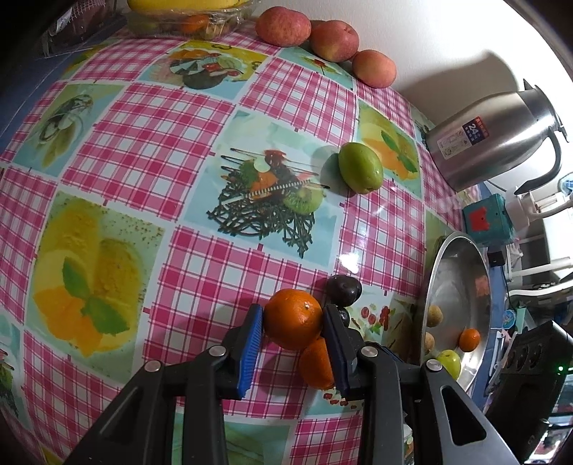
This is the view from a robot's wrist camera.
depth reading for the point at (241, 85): 6.8 in.
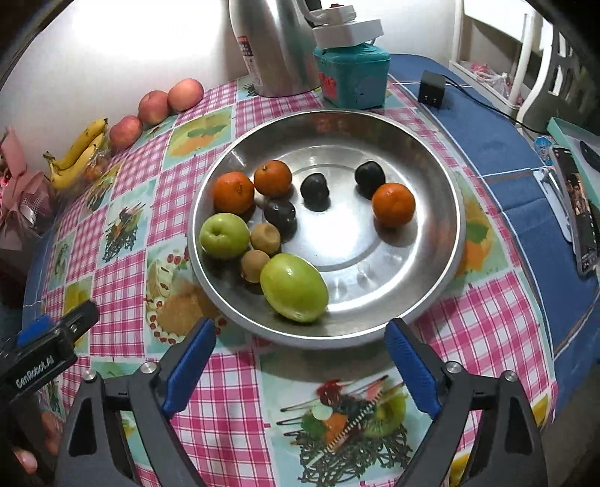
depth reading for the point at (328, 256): 7.3 in.
